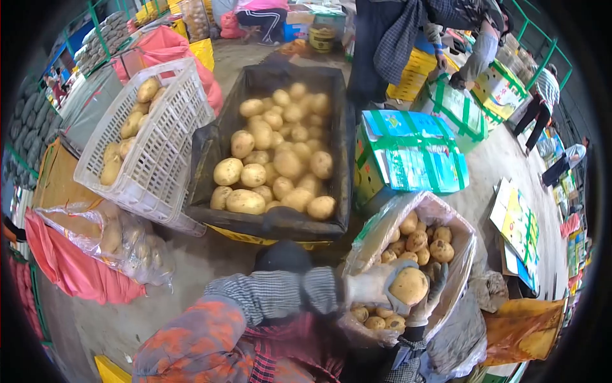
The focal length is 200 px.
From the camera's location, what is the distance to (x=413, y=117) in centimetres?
68.1

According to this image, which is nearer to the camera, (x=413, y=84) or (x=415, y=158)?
(x=415, y=158)

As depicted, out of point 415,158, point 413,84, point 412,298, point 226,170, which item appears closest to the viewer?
point 412,298

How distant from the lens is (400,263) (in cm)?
32.0

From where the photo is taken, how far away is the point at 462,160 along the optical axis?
0.607 meters

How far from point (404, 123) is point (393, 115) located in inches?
2.14

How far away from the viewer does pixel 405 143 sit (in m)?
0.609

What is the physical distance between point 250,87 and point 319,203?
0.556 m

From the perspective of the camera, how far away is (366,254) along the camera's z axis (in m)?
0.497

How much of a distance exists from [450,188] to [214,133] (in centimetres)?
80.3

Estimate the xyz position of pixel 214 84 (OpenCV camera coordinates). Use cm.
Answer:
(-51.3, -64.6, 95.1)

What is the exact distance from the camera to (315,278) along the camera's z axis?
1.008 feet

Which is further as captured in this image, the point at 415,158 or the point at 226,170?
the point at 415,158

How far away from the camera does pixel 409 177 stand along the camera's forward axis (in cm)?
56.4

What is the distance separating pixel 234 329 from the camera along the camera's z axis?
8.75 inches

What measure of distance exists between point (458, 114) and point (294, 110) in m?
0.837

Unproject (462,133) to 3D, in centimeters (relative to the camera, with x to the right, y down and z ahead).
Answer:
(83.9, -31.4, 73.0)

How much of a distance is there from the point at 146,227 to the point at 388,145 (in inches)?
38.81

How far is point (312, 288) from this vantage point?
301 millimetres

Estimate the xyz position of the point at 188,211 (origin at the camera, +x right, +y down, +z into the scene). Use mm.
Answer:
(-288, 45, 440)

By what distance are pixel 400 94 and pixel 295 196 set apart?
45.62 inches

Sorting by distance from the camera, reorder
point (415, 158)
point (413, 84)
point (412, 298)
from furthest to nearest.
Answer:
point (413, 84) → point (415, 158) → point (412, 298)
